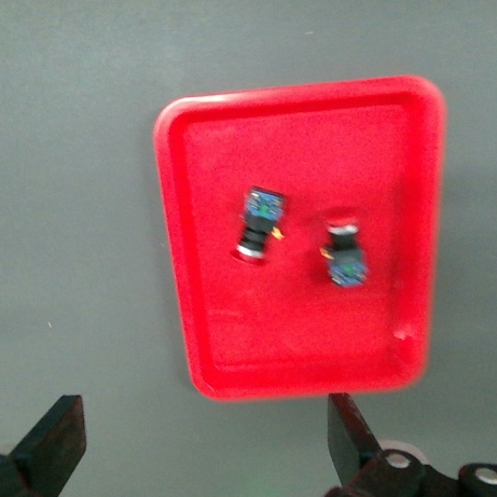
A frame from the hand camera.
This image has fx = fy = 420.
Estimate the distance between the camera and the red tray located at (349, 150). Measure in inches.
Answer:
16.2 in
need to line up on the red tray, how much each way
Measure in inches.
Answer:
4.9 in right, then 6.0 in up
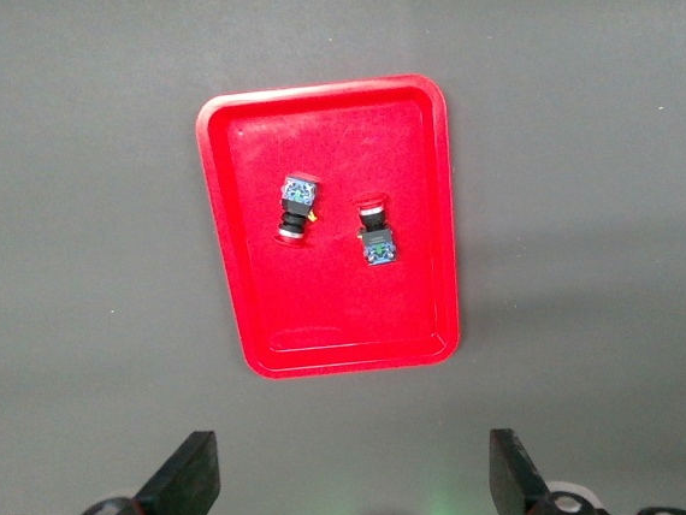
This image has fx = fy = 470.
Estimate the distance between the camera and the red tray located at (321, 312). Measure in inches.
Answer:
23.0 in
